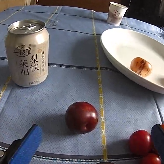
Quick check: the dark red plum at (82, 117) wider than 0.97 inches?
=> Yes
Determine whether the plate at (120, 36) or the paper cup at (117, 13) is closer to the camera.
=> The plate
